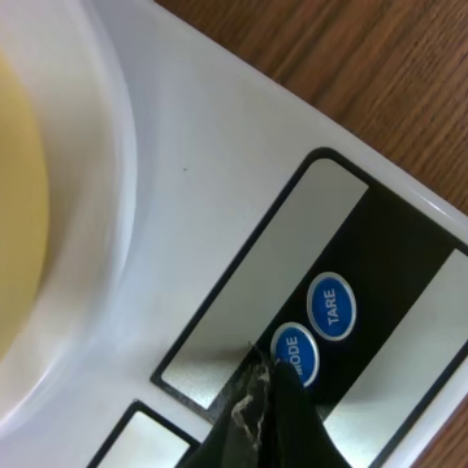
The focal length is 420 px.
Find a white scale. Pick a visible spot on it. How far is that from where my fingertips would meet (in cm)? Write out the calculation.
Where the fingertips would meet: at (274, 384), depth ≈ 9.5 cm
White scale: at (204, 215), depth ≈ 9.7 cm
Forward = object depth - fingertip depth = 9.7 - 9.5 = 0.2 cm
Right of the fingertips ≈ -1.6 cm
Down from the fingertips ≈ -3.8 cm
Total distance = √(forward² + right² + down²) = √(0.2² + (-1.6)² + (-3.8)²) = 4.1 cm
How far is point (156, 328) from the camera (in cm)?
9.9
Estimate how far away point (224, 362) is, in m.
0.10
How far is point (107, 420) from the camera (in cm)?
10.1
